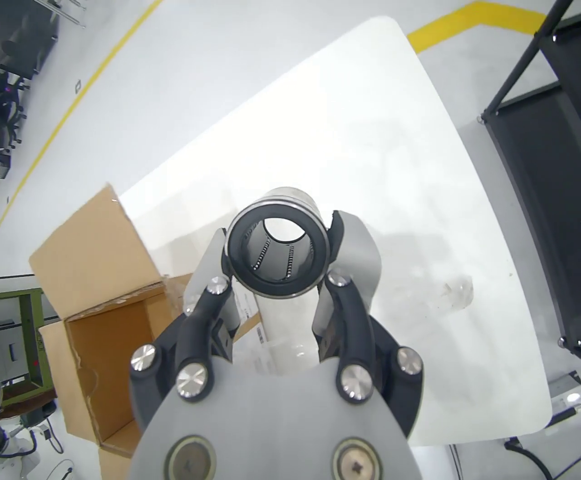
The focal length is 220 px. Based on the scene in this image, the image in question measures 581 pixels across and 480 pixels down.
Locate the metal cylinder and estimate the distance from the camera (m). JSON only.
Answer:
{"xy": [278, 261], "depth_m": 0.132}

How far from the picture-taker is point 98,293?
0.29 meters

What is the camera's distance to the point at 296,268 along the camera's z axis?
0.395ft

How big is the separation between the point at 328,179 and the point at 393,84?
0.16m

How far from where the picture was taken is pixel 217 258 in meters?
0.11

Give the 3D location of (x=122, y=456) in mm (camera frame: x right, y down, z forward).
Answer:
(-247, 345, 299)

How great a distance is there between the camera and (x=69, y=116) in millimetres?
2150

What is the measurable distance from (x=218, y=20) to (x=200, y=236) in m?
1.59

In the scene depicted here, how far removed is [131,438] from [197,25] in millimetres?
2025

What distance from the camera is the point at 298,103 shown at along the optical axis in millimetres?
342

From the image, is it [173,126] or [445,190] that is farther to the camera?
[173,126]

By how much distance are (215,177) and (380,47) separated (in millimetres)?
341

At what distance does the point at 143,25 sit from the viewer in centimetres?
161.4

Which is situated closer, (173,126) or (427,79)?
(427,79)

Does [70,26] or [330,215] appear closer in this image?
[330,215]

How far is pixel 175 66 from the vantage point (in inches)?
55.53

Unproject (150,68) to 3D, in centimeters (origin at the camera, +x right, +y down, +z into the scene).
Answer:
(-99.6, -125.6, 154.2)

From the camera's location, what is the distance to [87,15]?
213.7cm
